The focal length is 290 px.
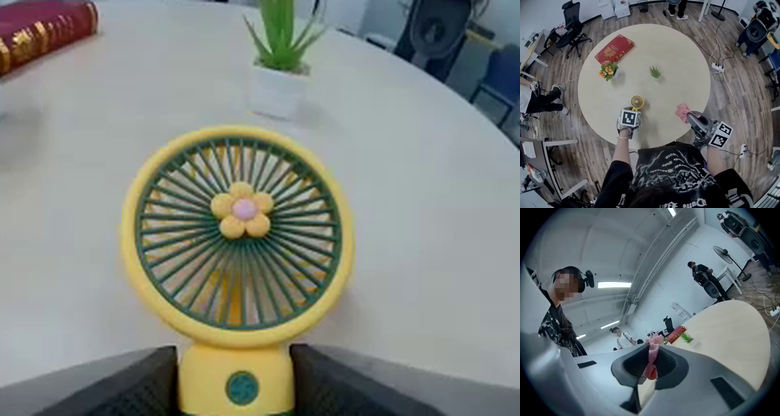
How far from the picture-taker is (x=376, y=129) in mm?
299

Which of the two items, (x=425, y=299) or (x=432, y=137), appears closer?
(x=425, y=299)

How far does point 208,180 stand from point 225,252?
1.02 inches

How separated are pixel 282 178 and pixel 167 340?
0.300ft

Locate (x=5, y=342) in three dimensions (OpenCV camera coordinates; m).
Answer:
(-0.121, 0.066, 0.107)

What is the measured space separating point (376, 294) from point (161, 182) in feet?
0.45

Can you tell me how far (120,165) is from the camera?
0.20 metres

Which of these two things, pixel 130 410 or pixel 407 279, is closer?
pixel 130 410

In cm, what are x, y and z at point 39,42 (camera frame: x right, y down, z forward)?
(-27.1, -21.0, 28.4)

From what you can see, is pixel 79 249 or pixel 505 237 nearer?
pixel 79 249

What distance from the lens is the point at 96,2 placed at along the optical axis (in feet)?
1.70

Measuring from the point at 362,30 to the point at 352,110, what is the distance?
13.869 feet

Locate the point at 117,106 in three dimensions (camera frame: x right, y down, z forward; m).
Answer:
(-0.129, -0.095, 0.247)

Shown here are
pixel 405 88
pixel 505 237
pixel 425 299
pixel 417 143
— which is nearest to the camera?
pixel 425 299

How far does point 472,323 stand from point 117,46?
48.0cm

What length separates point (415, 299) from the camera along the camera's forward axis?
6.71 inches

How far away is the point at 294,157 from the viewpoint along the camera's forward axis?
107mm

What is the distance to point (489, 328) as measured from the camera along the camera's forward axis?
0.17 meters

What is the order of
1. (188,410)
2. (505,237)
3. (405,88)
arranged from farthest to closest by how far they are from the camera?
(405,88) → (505,237) → (188,410)

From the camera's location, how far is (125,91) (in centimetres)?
26.8

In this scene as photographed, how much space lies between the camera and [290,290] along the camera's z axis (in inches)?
3.81

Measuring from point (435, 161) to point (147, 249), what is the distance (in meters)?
0.29

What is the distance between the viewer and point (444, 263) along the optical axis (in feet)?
0.64
